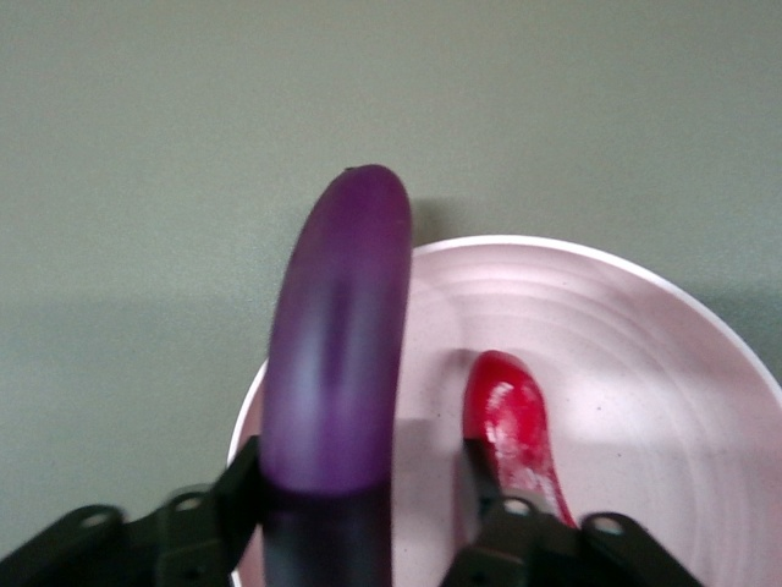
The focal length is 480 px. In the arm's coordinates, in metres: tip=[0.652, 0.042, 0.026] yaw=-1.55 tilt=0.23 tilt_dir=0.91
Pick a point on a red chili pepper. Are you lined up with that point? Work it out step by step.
Red chili pepper: pixel (504, 398)
Spot straight below the gripper: (365, 477)
Gap right in the image ≈ 0.048 m
Gap up in the image ≈ 0.027 m
Image right, in the arm's axes = (cos(yaw), sin(yaw)) = (cos(-1.55), sin(-1.55)) = (0.021, -1.000)
Image up, in the arm's axes = (-sin(yaw), cos(yaw)) = (1.000, 0.021)
Move = gap right × image right + gap up × image up = 0.048 × (0.021, -1.000) + 0.027 × (1.000, 0.021) = (0.028, -0.047) m
Goal = tip + move = (0.652, 0.042) + (0.028, -0.047) = (0.680, -0.005) m
Distance to move = √(0.028² + (-0.047)²) = 0.055 m
Lined up (within 0.02 m)? 0.055 ≥ 0.02, so no
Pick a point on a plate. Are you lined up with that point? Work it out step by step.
Plate: pixel (664, 404)
Spot straight below the gripper: (365, 477)
Gap right in the image ≈ 0.105 m
Gap up in the image ≈ 0.023 m
Image right, in the arm's axes = (cos(yaw), sin(yaw)) = (cos(-1.55), sin(-1.55)) = (0.021, -1.000)
Image up, in the arm's axes = (-sin(yaw), cos(yaw)) = (1.000, 0.021)
Move = gap right × image right + gap up × image up = 0.105 × (0.021, -1.000) + 0.023 × (1.000, 0.021) = (0.025, -0.105) m
Goal = tip + move = (0.652, 0.042) + (0.025, -0.105) = (0.677, -0.063) m
Distance to move = √(0.025² + (-0.105)²) = 0.108 m
Lined up (within 0.02 m)? 0.108 ≥ 0.02, so no
